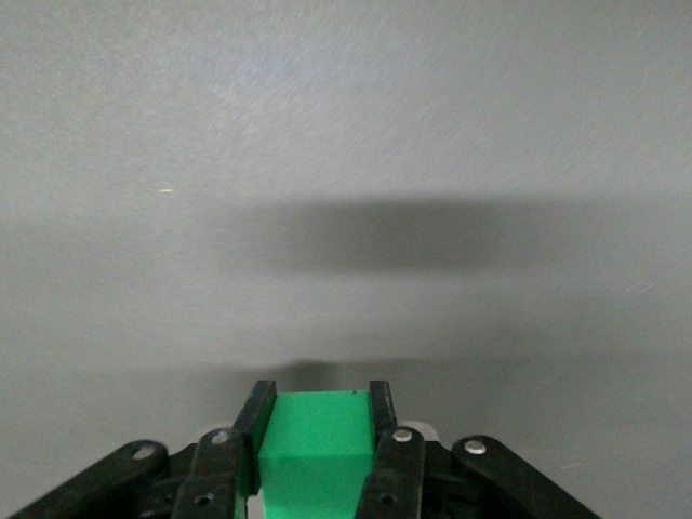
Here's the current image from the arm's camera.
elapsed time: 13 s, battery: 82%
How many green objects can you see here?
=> Just one
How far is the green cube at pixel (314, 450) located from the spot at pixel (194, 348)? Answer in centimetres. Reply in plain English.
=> The straight-line distance between the green cube at pixel (314, 450) and the spot at pixel (194, 348) is 8.1 cm.
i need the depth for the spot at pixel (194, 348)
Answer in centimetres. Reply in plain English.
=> The spot at pixel (194, 348) lies at roughly 18.0 cm from the camera.
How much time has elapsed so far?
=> 13 s
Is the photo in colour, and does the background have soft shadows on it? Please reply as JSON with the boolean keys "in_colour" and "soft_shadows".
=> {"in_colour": true, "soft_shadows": true}
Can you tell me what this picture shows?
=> A black gripper holds a bright green block at the bottom of the view, in front of a plain grey surface with soft shadows on it.
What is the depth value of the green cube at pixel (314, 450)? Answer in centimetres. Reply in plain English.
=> As far as I can tell, the green cube at pixel (314, 450) is 12.5 cm from the camera.
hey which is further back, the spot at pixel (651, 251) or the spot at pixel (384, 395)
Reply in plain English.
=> Between the spot at pixel (651, 251) and the spot at pixel (384, 395), the more distant from the lens is the spot at pixel (651, 251).
